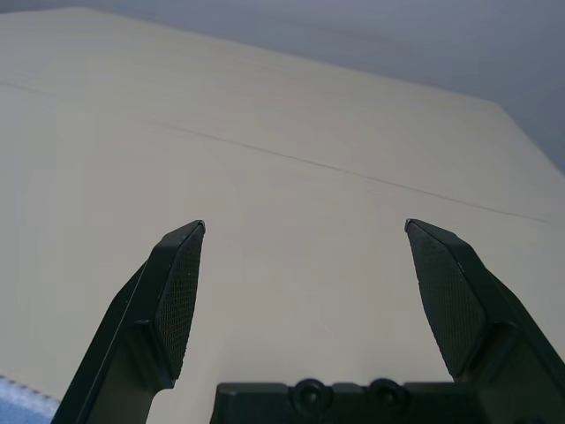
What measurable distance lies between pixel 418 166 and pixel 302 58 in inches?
15.55

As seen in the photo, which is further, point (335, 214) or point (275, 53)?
point (275, 53)

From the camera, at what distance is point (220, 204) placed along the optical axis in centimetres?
32.4

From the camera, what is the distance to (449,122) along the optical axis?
576mm

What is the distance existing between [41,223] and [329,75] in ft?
1.82

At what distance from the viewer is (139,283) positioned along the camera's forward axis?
0.09m

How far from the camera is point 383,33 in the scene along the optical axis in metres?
0.69

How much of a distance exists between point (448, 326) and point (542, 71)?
819 mm

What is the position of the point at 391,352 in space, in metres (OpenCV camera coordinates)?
(0.078, 0.096, 0.237)

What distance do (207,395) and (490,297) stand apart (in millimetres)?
170

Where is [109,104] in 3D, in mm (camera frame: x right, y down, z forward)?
(-208, -132, 427)

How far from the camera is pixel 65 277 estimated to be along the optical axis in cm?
23.4

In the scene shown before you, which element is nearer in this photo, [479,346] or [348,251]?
[479,346]

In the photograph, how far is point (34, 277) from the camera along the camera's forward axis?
9.03 inches

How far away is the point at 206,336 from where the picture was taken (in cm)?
22.5

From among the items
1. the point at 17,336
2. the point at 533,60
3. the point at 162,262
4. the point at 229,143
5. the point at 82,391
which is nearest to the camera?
the point at 82,391

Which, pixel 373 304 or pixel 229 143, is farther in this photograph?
pixel 229 143

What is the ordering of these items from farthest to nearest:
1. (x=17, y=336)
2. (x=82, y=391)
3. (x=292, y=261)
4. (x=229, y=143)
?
(x=229, y=143)
(x=292, y=261)
(x=17, y=336)
(x=82, y=391)

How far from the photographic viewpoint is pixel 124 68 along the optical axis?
0.53 meters

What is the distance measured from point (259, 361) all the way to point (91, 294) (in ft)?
0.39

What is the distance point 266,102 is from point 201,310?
363 millimetres

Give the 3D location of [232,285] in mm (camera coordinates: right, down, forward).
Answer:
(-33, 55, 258)

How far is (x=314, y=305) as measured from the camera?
0.26m
